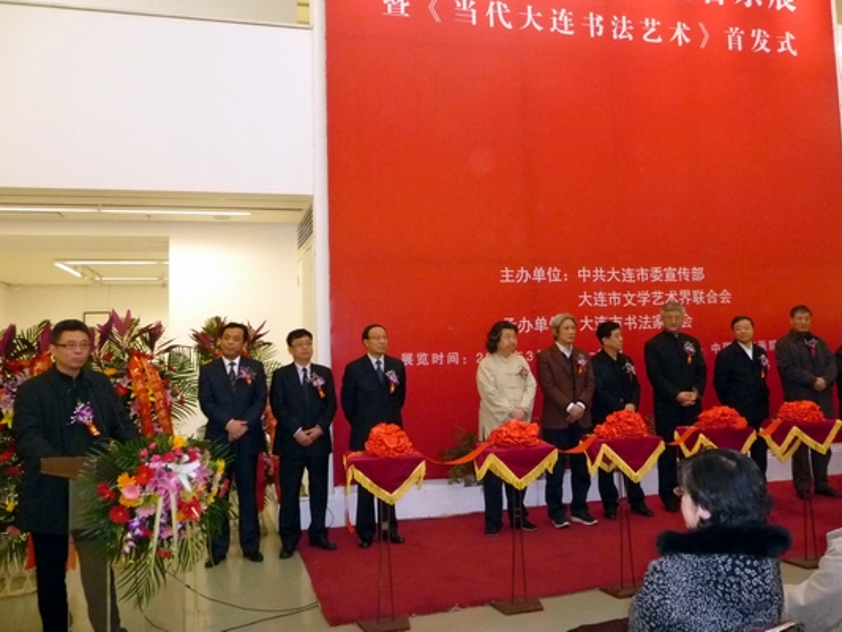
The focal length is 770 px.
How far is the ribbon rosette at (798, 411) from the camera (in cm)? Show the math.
Edge pixels: (776, 416), (825, 416)
Real span ≈ 32.7 cm
Span in pixels = 825 - 776 = 49 px
Depth = focal length · real span / span in pixels = 770 · 32.7 / 49 = 513.9 cm
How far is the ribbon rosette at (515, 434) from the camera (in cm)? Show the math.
Edge pixels: (486, 438), (540, 438)
Real span ≈ 31.6 cm
Span in pixels = 540 - 486 = 54 px
Depth = focal length · real span / span in pixels = 770 · 31.6 / 54 = 450.6 cm
